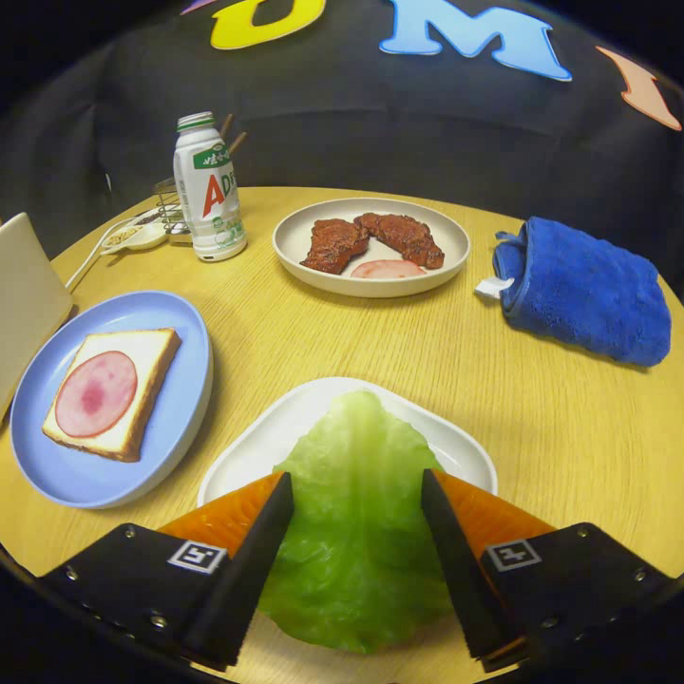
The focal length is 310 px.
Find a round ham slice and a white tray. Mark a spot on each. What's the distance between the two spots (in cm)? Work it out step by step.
Round ham slice: at (388, 267), depth ≈ 28.1 cm
White tray: at (260, 447), depth ≈ 16.5 cm
Difference in the image plane ≈ 17.6 cm
Depth difference = 28.1 - 16.5 = 11.6 cm
Distance = sqrt(difference in the image plane^2 + depth difference^2) = sqrt(17.6^2 + 11.6^2) = 21.1 cm
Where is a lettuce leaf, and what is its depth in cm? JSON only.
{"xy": [332, 559], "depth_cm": 11.1}
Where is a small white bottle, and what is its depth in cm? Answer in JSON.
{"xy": [206, 181], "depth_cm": 22.9}
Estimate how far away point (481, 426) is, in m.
0.180
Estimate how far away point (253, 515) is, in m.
0.096
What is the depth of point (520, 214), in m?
0.475
